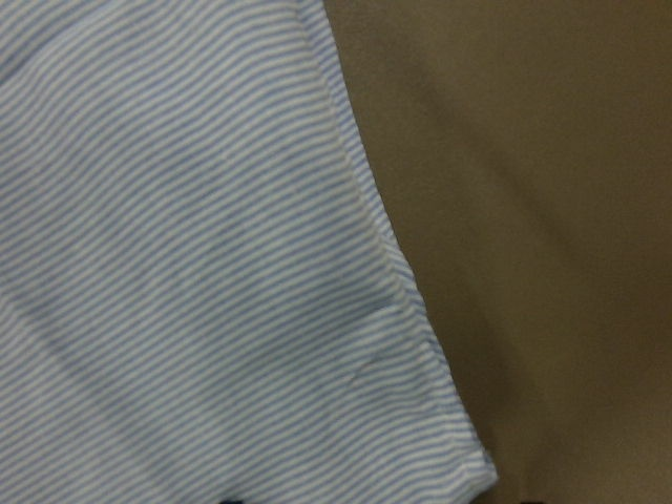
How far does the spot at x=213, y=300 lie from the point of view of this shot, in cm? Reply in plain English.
The photo places the spot at x=213, y=300 at a depth of 12.9 cm.
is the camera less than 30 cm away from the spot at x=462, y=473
Yes.
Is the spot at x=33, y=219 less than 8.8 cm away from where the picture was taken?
No.
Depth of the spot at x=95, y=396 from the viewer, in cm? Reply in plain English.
The range from the camera to the spot at x=95, y=396 is 13.3 cm.
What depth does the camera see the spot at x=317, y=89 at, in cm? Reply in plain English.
The estimated depth of the spot at x=317, y=89 from the camera is 12.9 cm.
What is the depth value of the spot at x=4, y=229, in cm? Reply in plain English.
The spot at x=4, y=229 is at a depth of 13.1 cm.
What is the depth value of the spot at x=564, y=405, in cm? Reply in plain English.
Looking through the camera, the spot at x=564, y=405 is about 13.9 cm away.
